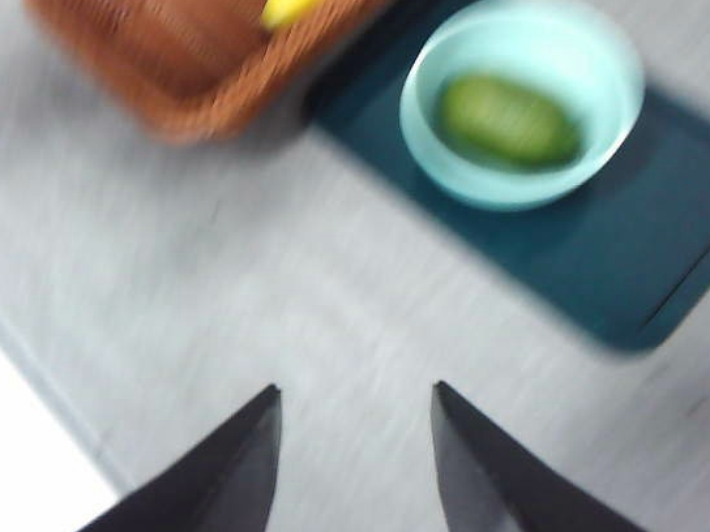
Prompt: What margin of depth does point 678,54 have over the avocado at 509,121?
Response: 5.0 cm

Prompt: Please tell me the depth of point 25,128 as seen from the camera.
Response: 42.7 cm

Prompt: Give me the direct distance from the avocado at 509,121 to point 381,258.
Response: 10.8 cm

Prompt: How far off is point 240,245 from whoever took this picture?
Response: 37.6 cm

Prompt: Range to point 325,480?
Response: 32.5 cm

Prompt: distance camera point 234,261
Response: 37.3 cm

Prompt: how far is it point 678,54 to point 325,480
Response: 34.0 cm

